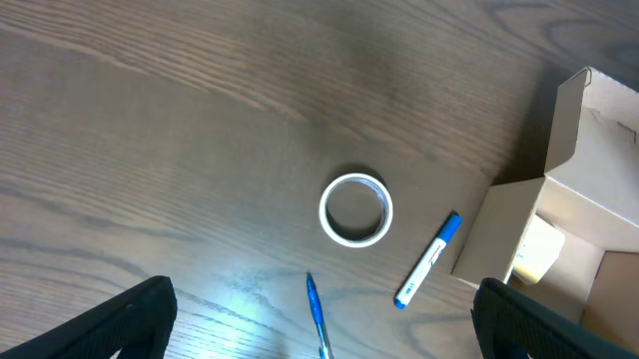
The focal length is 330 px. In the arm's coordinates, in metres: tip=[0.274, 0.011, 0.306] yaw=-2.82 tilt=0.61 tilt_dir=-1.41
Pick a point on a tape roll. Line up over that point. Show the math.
Tape roll: pixel (362, 179)
Spot straight below the gripper: (292, 242)
Gap right in the picture ≈ 0.086 m
Gap up in the picture ≈ 0.080 m
Picture right, in the arm's axes = (cos(yaw), sin(yaw)) = (cos(-2.82), sin(-2.82)) = (-0.949, -0.316)
Picture up, in the arm's axes = (-sin(yaw), cos(yaw)) = (0.316, -0.949)
Move = gap right × picture right + gap up × picture up = 0.086 × (-0.949, -0.316) + 0.080 × (0.316, -0.949) = (-0.056, -0.103) m
Goal = tip + move = (0.274, 0.011) + (-0.056, -0.103) = (0.218, -0.092) m
Distance to move = √((-0.056)² + (-0.103)²) = 0.117 m
Lined up already (within 0.02 m)? 0.117 ≥ 0.02, so no
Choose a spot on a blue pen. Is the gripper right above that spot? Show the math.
Blue pen: pixel (314, 298)
Spot straight below the gripper: (292, 242)
Gap right in the picture ≈ 0.028 m
Gap up in the picture ≈ -0.068 m
Picture right, in the arm's axes = (cos(yaw), sin(yaw)) = (cos(-2.82), sin(-2.82)) = (-0.949, -0.316)
Picture up, in the arm's axes = (-sin(yaw), cos(yaw)) = (0.316, -0.949)
Move = gap right × picture right + gap up × picture up = 0.028 × (-0.949, -0.316) + (-0.068) × (0.316, -0.949) = (-0.048, 0.056) m
Goal = tip + move = (0.274, 0.011) + (-0.048, 0.056) = (0.226, 0.067) m
Distance to move = √((-0.048)² + 0.056²) = 0.074 m
Lined up (within 0.02 m)? 0.074 ≥ 0.02, so no
